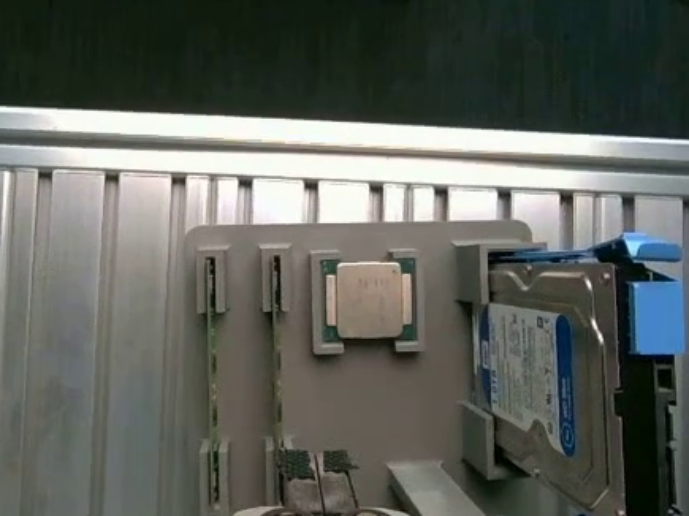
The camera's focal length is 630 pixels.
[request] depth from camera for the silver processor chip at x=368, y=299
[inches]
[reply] around 14.2 in
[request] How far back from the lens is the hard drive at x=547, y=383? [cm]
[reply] around 28.7 cm
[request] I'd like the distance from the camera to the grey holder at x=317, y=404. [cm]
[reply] around 36.7 cm
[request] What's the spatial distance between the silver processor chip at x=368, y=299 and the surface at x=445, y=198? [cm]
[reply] around 8.5 cm
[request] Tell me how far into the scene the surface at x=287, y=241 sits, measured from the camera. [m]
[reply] around 0.368 m
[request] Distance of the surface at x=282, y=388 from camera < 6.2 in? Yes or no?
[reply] no
